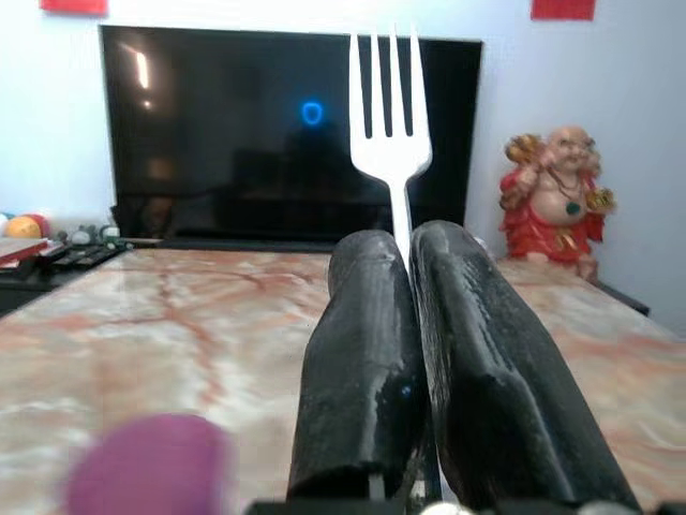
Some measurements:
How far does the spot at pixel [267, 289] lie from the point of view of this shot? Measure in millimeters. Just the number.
684
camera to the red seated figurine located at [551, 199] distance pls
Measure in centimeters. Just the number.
120.8
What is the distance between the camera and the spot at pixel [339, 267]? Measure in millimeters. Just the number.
85
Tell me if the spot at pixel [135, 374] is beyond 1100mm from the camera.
no
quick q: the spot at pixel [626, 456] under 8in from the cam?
no
